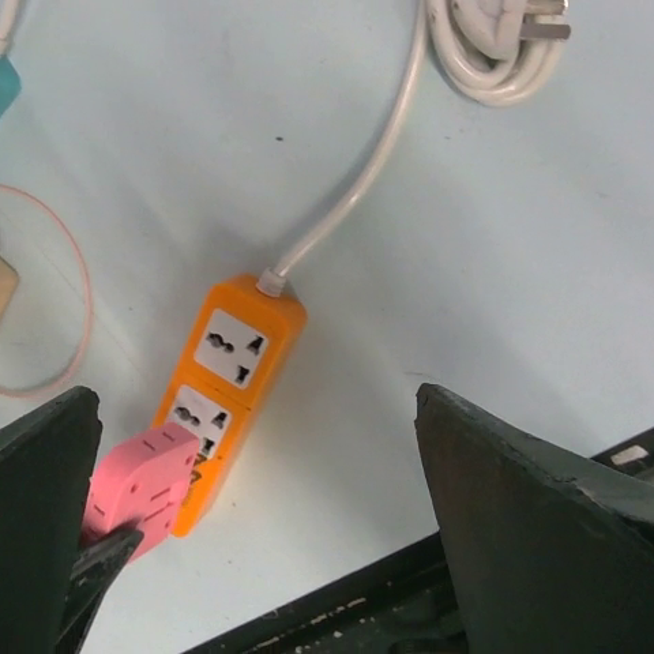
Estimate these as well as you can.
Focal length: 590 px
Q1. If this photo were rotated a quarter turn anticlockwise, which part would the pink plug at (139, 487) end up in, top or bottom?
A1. Bottom

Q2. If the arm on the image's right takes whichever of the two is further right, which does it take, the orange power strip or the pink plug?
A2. The orange power strip

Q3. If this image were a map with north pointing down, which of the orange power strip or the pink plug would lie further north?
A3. The pink plug

